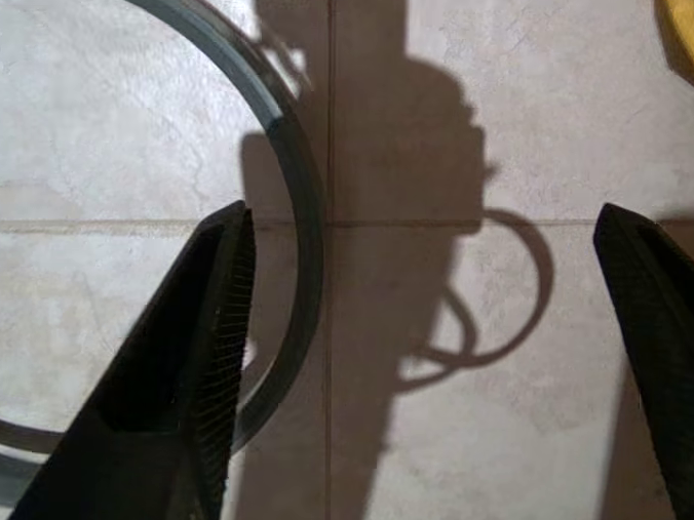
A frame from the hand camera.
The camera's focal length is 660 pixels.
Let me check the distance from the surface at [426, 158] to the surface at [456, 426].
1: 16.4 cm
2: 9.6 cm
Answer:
1
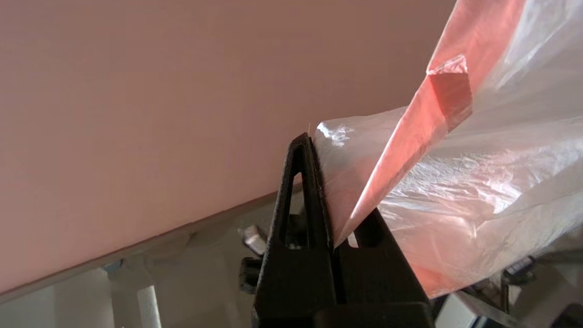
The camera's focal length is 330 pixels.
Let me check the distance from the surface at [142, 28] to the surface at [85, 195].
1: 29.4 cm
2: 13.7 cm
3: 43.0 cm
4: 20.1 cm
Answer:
1
